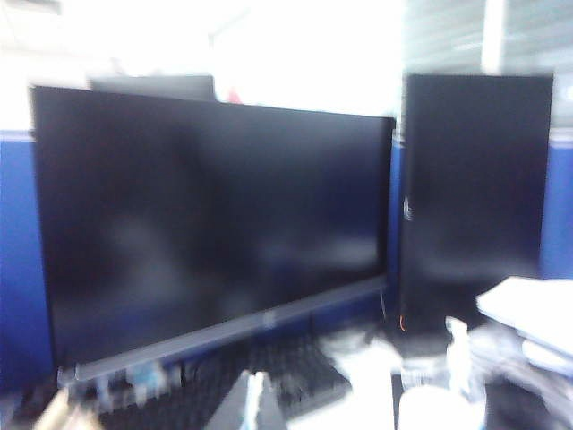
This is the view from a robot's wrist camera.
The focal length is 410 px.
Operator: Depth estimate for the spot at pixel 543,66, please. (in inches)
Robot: 86.0 inches, roughly.
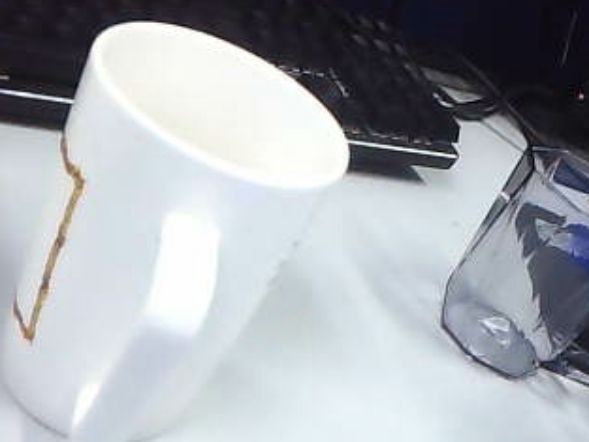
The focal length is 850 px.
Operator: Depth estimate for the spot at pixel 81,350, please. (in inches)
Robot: 10.5 inches, roughly.
